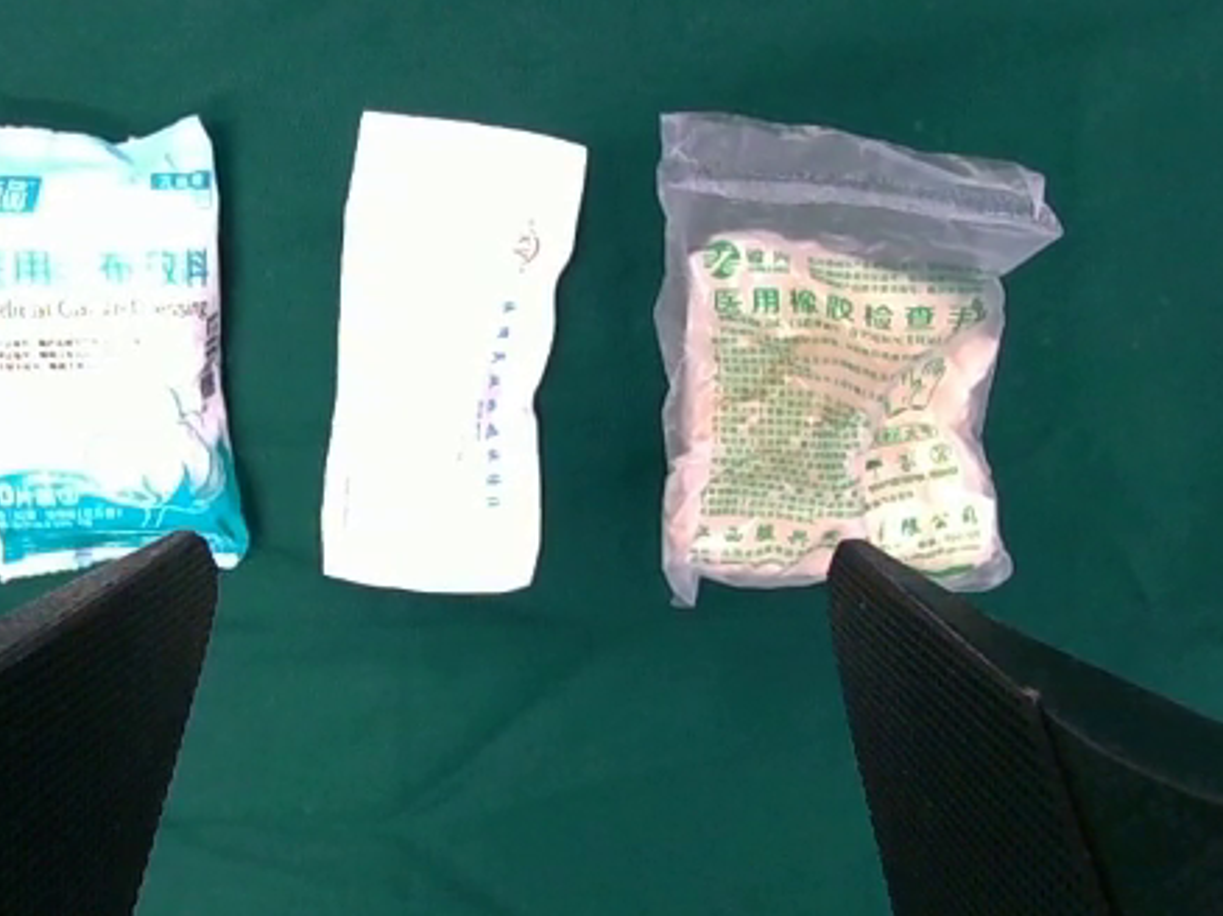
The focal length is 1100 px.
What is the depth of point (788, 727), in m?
0.296
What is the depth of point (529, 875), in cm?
30.0
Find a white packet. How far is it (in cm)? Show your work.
Location: (462, 210)
Endpoints: (417, 590), (473, 125)
Apparent size = √((473 − 417)² + (590 − 125)²) = 468 px
True size ≈ 11.5 cm
Distance from the camera = focal length × true size ÷ apparent size = 1100 × 11.5 ÷ 468 = 27.0 cm
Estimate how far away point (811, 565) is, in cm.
26.4
